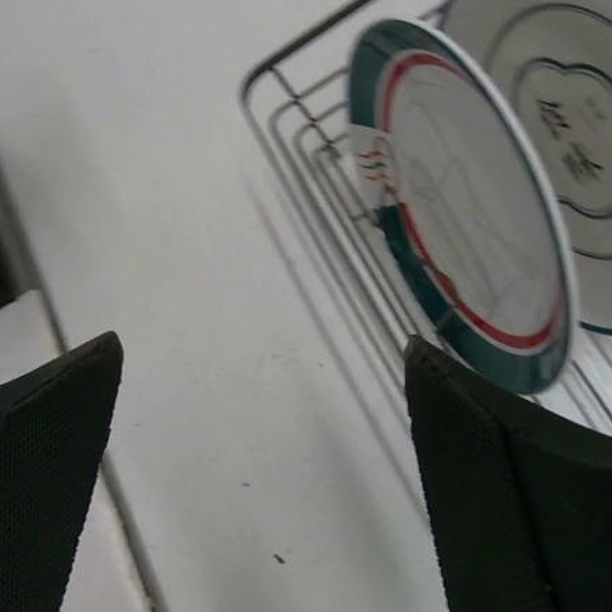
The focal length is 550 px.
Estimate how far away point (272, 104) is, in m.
0.45
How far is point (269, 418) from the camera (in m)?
0.40
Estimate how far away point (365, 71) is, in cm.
29.1
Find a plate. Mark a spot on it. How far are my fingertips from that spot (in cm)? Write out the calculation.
Where the fingertips would meet: pixel (260, 347), depth ~ 14.9 cm
Plate: pixel (457, 189), depth ~ 27.4 cm
Ahead = object depth - fingertip depth = 27.4 - 14.9 = 12.5 cm
Right of the fingertips ~ 9.4 cm
Down from the fingertips ~ -6.6 cm
Total distance = sqrt(ahead**2 + right**2 + down**2) = sqrt(12.5**2 + 9.4**2 + (-6.6)**2) = 17.0 cm
